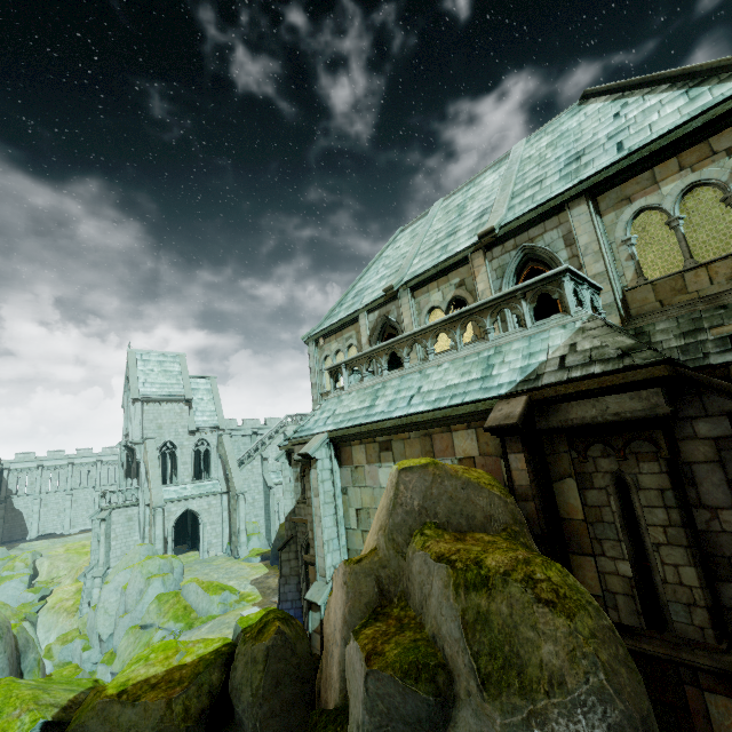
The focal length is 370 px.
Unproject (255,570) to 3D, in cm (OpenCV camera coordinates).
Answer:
(-876, 1620, 2905)

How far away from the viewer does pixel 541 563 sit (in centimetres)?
452

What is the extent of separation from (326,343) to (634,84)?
1488cm

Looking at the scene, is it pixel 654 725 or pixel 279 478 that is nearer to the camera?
pixel 654 725

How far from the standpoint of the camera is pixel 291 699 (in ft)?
21.7

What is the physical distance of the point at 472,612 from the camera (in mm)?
4328

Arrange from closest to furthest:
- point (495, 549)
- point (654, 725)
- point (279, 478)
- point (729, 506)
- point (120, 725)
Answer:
point (654, 725), point (495, 549), point (729, 506), point (120, 725), point (279, 478)

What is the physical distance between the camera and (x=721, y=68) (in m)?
8.70

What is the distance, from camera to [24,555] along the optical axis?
4212cm

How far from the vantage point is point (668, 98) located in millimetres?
9719

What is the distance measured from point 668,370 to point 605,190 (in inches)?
245

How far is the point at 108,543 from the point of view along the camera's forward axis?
31.5m

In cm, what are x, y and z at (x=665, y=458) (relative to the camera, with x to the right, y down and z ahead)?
(474, 146, 580)

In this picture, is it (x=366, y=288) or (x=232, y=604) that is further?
(x=232, y=604)

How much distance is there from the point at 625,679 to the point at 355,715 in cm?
346

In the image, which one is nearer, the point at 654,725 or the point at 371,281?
the point at 654,725

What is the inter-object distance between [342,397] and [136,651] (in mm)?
20774

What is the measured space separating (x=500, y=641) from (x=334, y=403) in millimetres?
9855

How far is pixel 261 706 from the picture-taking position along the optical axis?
6344mm

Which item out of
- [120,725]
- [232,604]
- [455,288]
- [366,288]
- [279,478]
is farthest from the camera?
[279,478]

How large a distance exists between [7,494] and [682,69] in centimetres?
7948

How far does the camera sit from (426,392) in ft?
31.8

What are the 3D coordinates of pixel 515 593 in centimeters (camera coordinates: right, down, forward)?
(174, 264, 426)
